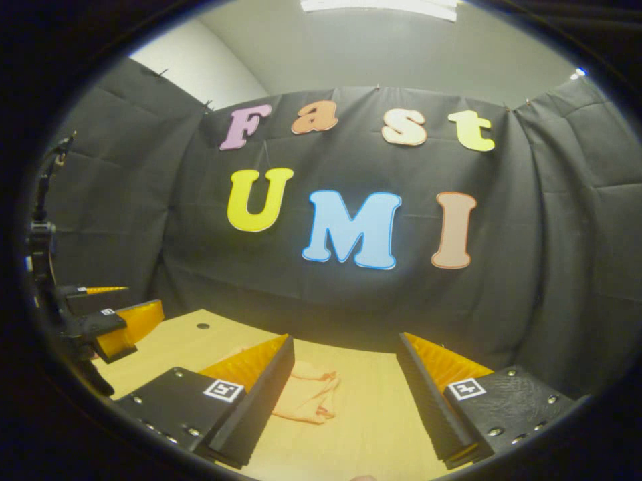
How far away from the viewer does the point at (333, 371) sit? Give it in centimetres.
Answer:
51.4
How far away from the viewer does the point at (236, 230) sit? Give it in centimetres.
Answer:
86.1
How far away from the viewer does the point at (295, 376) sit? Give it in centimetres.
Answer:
46.6
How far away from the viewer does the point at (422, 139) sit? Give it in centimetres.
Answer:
73.5
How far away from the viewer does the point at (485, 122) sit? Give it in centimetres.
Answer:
63.7
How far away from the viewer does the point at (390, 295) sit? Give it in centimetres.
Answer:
69.3
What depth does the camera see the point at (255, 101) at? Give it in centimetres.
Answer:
99.3
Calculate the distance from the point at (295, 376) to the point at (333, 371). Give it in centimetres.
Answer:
11.7
